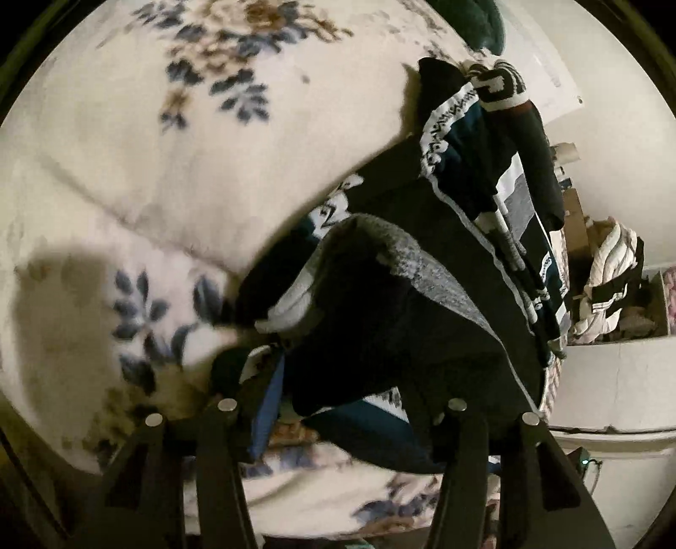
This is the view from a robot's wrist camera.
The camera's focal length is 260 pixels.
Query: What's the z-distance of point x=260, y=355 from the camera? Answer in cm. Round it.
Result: ~11 centimeters.
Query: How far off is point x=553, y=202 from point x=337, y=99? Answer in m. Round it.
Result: ~0.41 meters.
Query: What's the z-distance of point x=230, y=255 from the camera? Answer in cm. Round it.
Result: ~12 centimeters.
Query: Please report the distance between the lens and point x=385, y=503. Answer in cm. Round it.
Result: ~16 centimeters.
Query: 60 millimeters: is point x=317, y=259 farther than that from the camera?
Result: Yes.
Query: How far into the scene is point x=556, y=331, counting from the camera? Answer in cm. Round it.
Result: ~28 centimeters.
